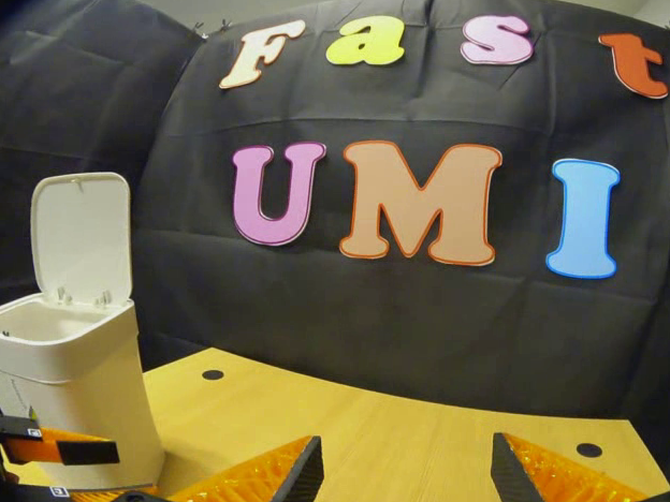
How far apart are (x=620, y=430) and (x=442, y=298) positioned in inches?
20.96

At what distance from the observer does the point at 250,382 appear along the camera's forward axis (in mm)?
725

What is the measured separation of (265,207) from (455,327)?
1.951 ft

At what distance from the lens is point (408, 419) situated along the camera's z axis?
586 mm

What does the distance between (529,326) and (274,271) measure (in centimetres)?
64.1

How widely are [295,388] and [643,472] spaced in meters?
0.73

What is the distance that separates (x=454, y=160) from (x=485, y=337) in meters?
0.46

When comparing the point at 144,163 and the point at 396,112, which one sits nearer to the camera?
the point at 396,112

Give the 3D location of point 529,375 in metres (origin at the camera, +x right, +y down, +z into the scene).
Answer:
(0.424, 0.301, 0.643)

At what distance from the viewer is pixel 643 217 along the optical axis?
547mm

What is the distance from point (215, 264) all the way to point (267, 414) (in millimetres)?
546

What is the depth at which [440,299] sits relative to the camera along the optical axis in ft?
2.42

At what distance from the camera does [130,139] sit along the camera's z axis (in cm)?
113.0

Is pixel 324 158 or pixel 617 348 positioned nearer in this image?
pixel 617 348

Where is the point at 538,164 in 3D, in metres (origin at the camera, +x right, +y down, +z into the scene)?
(0.426, -0.237, 0.665)

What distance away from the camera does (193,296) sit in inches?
39.82

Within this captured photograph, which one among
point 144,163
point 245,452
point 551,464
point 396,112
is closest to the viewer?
point 551,464

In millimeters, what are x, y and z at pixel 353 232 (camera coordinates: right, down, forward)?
(44, -52, 836)

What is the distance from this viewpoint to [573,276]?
616 mm

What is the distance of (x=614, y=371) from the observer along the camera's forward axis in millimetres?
557

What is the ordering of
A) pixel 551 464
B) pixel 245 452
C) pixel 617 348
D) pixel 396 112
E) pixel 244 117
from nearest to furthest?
pixel 551 464 < pixel 245 452 < pixel 617 348 < pixel 396 112 < pixel 244 117

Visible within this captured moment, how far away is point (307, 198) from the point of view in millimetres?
884

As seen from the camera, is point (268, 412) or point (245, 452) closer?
point (245, 452)
